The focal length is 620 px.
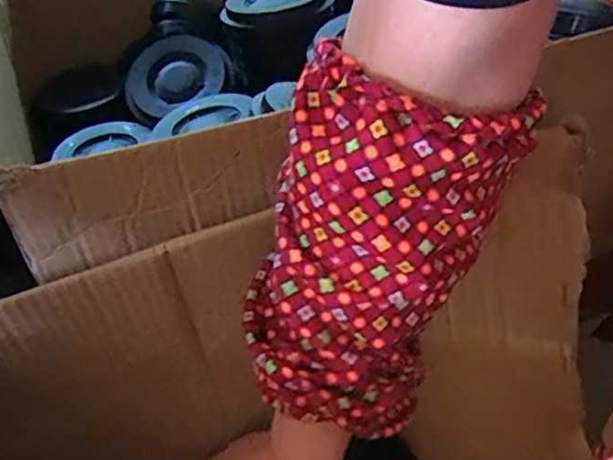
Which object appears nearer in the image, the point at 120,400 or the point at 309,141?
the point at 309,141

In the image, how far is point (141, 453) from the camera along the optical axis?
465 mm

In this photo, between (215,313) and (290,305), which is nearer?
(290,305)

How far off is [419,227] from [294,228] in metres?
0.070

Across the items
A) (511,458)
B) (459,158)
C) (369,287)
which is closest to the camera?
(459,158)

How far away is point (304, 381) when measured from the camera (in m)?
0.332

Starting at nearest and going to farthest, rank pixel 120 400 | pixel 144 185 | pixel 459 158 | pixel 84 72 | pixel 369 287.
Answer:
pixel 459 158
pixel 369 287
pixel 144 185
pixel 120 400
pixel 84 72

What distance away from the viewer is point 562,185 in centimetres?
46.2

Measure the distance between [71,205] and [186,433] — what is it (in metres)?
0.200

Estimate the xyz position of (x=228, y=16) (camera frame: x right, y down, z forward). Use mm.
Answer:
(-84, -231, 661)

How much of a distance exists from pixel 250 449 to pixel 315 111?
0.248 meters

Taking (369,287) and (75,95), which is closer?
(369,287)

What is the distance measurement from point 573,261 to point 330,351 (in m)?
0.255

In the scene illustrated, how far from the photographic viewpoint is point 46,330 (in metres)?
0.388

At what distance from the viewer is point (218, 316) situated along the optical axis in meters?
0.439

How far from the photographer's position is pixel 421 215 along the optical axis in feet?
0.990

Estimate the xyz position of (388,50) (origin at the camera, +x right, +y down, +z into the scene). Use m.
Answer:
(0.036, -0.079, 0.273)

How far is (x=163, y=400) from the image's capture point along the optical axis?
45.6cm

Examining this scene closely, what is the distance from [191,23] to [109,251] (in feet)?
1.367

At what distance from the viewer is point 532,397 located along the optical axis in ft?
1.831

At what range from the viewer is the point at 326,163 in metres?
0.289

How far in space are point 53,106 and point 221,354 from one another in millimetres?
459

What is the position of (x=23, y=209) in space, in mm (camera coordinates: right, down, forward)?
(-177, -13, 382)
